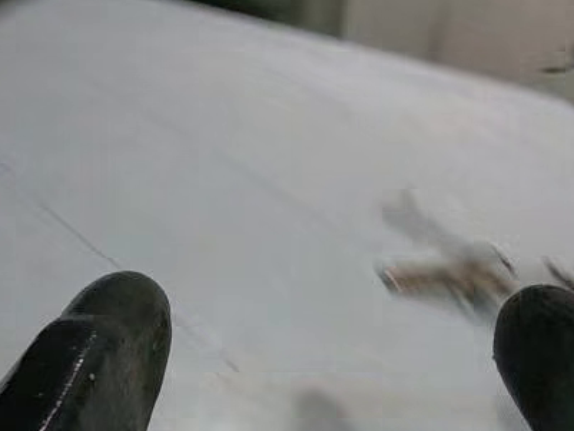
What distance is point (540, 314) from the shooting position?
0.091 m

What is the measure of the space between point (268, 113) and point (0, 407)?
1.281ft

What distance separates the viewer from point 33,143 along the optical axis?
285 mm

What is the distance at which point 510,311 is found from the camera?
0.100 metres

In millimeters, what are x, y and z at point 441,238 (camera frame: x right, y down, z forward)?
(82, 12, 307)

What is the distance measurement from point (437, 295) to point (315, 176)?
0.393 ft

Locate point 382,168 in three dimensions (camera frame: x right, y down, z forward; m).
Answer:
(0.064, -0.031, 0.392)

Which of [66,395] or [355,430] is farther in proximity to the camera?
[355,430]

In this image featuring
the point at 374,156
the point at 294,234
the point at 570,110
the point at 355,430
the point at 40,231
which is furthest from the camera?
the point at 570,110

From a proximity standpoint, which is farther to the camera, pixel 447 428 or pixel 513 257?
pixel 513 257

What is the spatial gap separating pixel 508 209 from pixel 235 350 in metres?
0.258

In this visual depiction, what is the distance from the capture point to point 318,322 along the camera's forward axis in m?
0.211

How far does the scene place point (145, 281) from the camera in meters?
0.101

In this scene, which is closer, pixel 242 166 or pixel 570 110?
pixel 242 166

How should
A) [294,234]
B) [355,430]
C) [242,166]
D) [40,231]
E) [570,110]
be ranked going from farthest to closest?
1. [570,110]
2. [242,166]
3. [294,234]
4. [40,231]
5. [355,430]

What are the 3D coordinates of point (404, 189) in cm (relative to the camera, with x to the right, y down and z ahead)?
(7.3, -1.5, 36.3)

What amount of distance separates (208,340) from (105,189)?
106 millimetres

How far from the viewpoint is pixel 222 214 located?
27.0 centimetres

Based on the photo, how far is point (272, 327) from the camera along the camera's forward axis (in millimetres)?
202

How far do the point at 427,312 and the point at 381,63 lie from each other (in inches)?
23.39

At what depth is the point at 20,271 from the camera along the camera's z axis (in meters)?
0.193

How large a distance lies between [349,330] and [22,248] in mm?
120

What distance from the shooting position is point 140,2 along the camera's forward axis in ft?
2.452
